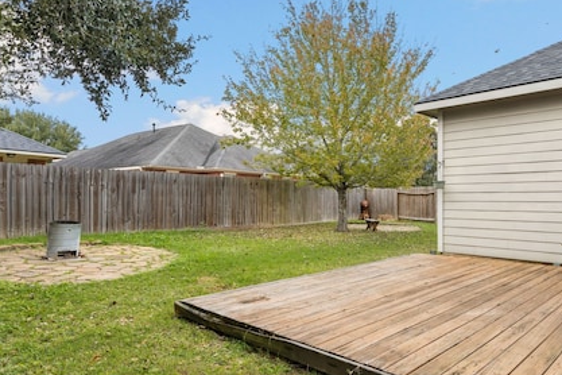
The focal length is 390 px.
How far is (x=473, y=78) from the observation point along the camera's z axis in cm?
648

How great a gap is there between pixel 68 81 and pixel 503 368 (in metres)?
5.29

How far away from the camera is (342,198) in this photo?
38.3 feet

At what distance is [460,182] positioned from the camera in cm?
624

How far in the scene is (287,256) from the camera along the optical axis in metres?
6.86

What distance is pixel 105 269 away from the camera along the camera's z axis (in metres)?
5.85

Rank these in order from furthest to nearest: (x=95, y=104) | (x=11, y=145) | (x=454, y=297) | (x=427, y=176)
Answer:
(x=427, y=176)
(x=11, y=145)
(x=95, y=104)
(x=454, y=297)

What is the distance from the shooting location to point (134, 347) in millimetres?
2936

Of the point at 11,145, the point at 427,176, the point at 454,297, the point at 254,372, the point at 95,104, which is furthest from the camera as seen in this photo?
the point at 427,176

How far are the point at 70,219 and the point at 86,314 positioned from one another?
689cm

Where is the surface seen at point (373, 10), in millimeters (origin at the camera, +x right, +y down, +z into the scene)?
(2658, -4971, 10837)

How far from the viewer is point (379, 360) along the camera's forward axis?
7.27 ft

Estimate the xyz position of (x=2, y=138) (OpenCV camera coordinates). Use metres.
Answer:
(-10.05, -1.76, 15.43)

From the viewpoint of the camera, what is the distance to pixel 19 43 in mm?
4525

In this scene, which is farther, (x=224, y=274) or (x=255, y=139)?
(x=255, y=139)

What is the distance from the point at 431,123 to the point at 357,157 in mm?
2460

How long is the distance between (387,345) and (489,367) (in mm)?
622

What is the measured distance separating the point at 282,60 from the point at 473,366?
1026 centimetres

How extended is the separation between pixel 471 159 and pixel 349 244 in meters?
3.41

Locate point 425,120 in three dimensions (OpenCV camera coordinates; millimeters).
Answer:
(4100, -1880, 10620)

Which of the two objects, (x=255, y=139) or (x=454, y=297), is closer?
(x=454, y=297)

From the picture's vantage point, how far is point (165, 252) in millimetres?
7484

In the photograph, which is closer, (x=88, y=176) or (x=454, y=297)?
(x=454, y=297)
